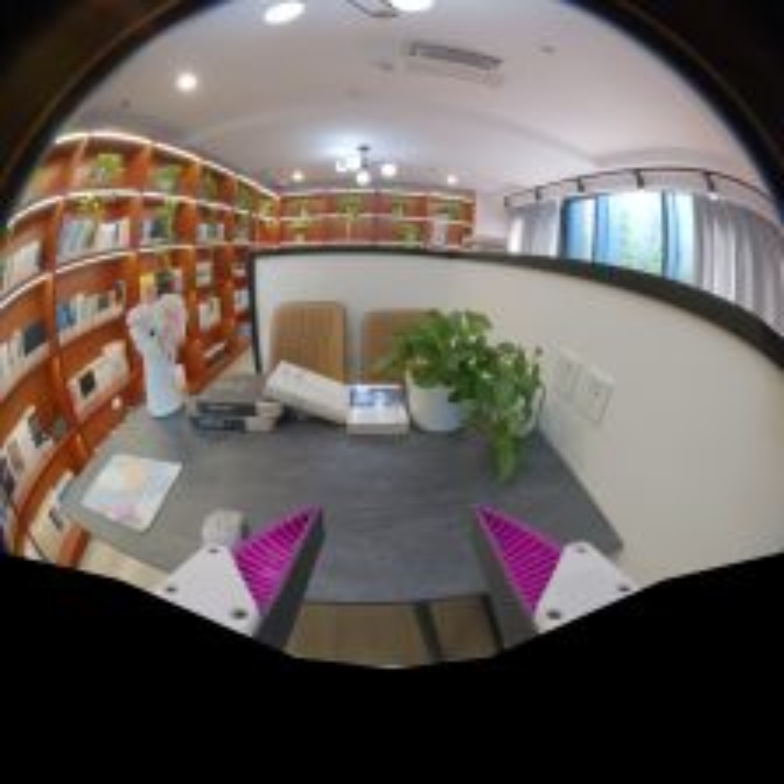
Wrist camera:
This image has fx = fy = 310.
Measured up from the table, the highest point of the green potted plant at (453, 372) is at 10.6 inches.
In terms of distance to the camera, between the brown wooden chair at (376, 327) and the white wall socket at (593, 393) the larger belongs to the brown wooden chair.
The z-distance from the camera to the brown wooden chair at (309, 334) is 60.4 inches.
